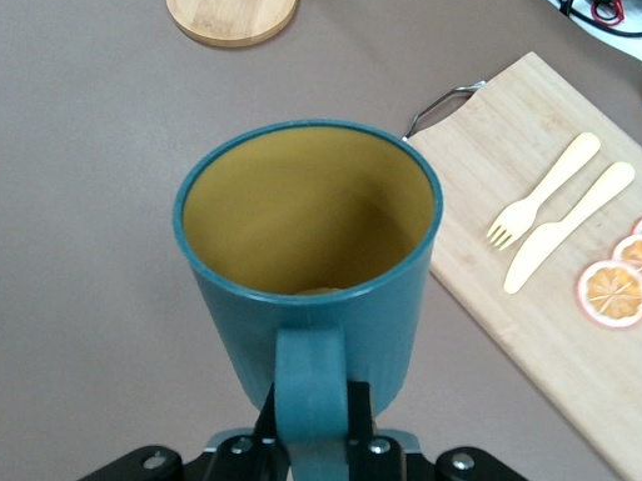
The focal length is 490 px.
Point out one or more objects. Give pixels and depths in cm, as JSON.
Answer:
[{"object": "cup", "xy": [309, 242], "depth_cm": 21.8}]

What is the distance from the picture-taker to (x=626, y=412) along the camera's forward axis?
36.0 centimetres

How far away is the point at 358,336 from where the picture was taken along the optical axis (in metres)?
0.141

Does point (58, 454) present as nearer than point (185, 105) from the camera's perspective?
Yes

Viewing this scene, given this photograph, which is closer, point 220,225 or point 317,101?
point 220,225

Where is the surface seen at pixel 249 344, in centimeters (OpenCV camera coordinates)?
(-2.1, 3.2, 14.8)

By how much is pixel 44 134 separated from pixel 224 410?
309 mm

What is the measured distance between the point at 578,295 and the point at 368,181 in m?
0.289

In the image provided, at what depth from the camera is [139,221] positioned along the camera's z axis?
0.437 meters

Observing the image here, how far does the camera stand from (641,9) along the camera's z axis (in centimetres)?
53.9

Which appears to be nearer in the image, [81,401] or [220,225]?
[220,225]

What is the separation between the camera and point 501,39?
512 mm

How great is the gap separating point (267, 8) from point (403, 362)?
0.450 m

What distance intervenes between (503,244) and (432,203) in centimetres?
28.3

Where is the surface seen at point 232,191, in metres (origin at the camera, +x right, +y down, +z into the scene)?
(-0.032, -0.018, 0.181)

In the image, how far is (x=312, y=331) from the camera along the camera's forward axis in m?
0.130

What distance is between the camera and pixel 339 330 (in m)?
0.131

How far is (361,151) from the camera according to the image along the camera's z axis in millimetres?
181
